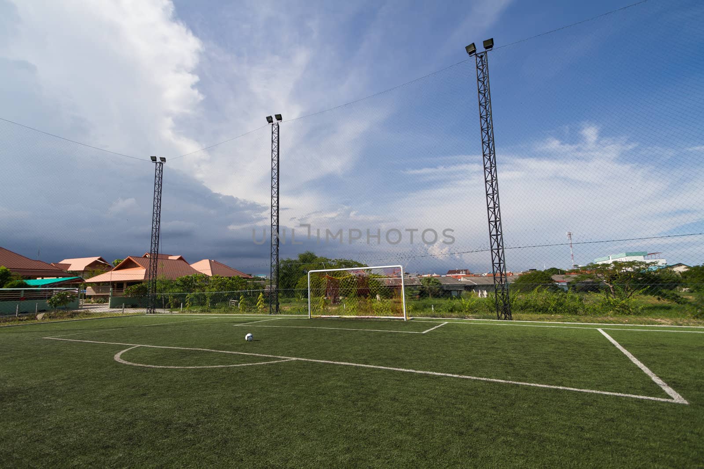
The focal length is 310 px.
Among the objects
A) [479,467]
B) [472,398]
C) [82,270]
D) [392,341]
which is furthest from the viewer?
[82,270]

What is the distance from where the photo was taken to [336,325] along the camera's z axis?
32.1 feet

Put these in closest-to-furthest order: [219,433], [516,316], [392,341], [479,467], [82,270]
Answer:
[479,467] → [219,433] → [392,341] → [516,316] → [82,270]

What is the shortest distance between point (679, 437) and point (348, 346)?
4776mm

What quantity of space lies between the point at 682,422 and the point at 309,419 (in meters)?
3.33

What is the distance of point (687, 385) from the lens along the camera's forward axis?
365 centimetres

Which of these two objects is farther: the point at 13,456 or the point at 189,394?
the point at 189,394

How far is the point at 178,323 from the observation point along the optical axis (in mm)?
12406

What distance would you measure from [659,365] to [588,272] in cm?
1065

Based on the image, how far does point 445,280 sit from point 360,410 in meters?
36.2

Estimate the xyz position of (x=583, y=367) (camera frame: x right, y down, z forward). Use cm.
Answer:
(333, 192, 445)

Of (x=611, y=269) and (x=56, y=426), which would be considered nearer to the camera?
(x=56, y=426)

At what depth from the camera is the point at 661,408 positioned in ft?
10.0

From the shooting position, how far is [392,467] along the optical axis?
2.13 meters

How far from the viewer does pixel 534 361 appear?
486 cm

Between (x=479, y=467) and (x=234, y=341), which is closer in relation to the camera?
(x=479, y=467)

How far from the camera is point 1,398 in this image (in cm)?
372

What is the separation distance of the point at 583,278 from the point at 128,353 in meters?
16.7

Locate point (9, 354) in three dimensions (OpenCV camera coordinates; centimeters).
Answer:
(-705, 248, 637)

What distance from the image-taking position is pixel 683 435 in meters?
2.51

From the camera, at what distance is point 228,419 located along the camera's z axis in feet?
9.78

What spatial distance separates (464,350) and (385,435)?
142 inches

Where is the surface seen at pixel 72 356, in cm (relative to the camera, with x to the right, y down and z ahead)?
(-544, 238, 602)
